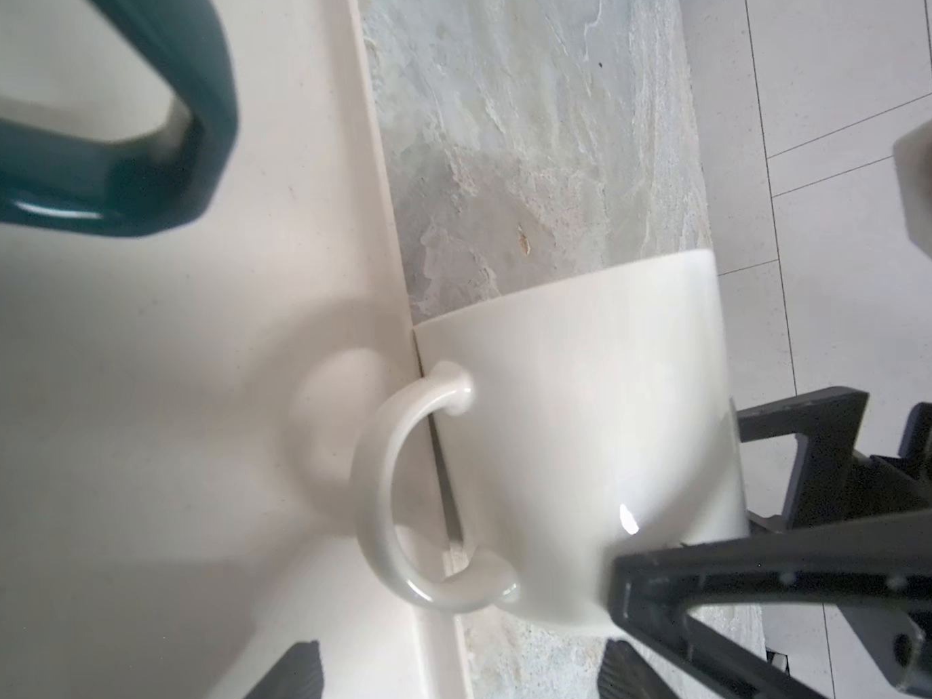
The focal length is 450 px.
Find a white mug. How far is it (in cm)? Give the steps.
Location: (576, 375)
Endpoints: (522, 291), (564, 630)
Span in the image = √((564 − 522)² + (630 − 291)²) = 342 px
Real span ≈ 8.9 cm
Depth = focal length × real span / span in the image = 450 × 8.9 / 342 = 11.7 cm
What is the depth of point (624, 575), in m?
0.118
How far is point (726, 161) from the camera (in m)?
0.490
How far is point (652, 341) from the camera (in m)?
0.111
